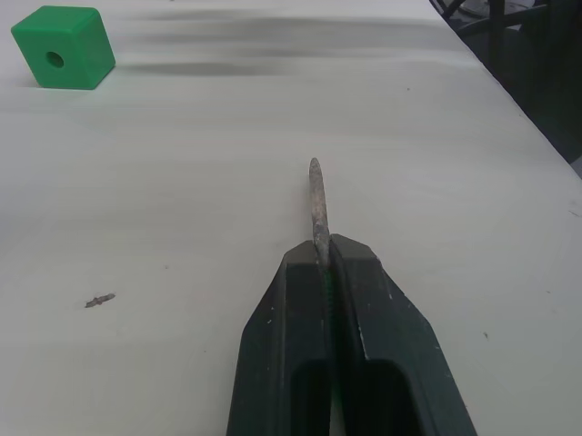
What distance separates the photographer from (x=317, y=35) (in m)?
0.233

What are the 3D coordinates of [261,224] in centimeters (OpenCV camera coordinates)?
(-0.9, 0.2, 11.5)

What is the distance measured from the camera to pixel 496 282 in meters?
0.102

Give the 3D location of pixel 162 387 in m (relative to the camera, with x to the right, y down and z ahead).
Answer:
(-0.029, 0.039, 0.081)

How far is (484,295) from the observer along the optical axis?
0.325ft

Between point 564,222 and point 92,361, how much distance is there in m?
0.148

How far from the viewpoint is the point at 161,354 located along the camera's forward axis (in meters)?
0.086

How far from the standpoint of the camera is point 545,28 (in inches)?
31.57

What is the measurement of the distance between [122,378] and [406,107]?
159mm

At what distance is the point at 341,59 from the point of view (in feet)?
0.687

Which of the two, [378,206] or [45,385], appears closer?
[45,385]

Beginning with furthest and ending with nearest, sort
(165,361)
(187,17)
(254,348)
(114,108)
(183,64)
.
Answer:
(187,17) → (183,64) → (114,108) → (165,361) → (254,348)

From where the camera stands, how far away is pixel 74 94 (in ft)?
0.569

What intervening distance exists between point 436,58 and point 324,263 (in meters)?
0.182

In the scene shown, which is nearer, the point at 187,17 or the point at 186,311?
the point at 186,311

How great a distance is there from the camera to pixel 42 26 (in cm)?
15.8

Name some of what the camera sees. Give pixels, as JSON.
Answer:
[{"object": "lace", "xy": [316, 194]}]

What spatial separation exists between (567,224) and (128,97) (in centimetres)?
19.0
